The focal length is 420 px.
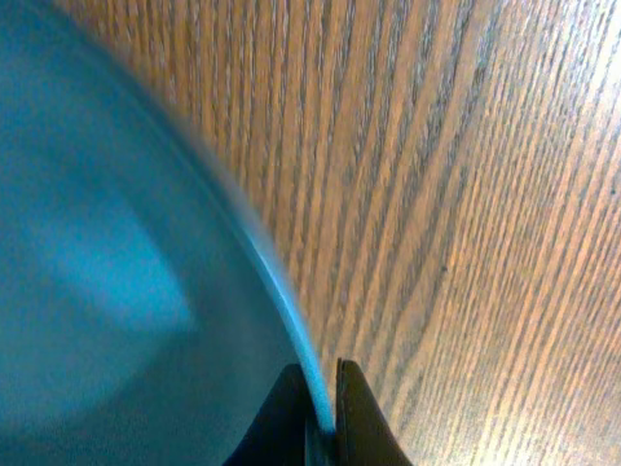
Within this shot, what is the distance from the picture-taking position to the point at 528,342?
112 millimetres

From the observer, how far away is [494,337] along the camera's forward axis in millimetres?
112

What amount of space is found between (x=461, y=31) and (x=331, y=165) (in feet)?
0.13

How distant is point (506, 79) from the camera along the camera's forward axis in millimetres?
90

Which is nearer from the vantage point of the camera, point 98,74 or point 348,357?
point 98,74

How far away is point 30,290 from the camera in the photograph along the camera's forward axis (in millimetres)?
115

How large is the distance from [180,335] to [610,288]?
0.368 feet

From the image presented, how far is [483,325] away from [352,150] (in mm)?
58

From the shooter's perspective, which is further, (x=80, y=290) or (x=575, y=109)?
(x=80, y=290)

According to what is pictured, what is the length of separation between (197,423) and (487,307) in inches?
3.48

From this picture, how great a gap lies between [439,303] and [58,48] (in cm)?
11.0

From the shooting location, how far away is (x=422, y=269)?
0.11 m

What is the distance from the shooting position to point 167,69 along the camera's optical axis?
0.309ft

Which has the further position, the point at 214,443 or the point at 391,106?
the point at 214,443

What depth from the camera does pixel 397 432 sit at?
0.12 m

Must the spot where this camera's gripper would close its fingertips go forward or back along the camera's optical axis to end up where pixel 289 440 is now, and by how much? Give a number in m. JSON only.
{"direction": "back", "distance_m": 0.032}

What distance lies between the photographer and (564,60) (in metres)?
0.09

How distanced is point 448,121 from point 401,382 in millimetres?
72

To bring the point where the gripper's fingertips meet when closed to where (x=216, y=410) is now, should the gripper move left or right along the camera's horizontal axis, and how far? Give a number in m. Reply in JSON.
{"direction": "left", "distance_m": 0.027}

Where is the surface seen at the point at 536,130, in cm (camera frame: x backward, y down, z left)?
(-9.3, -2.3, -5.0)

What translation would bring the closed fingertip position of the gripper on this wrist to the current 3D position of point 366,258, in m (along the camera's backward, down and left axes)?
(-0.012, -0.028, -0.014)

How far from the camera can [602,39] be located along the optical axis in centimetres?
8.5

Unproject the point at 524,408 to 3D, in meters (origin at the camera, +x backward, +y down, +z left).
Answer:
(-0.119, 0.050, -0.061)

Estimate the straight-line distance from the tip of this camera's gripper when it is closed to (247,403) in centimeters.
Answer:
3.2

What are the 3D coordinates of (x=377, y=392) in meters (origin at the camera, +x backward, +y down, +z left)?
(-0.121, 0.046, -0.019)
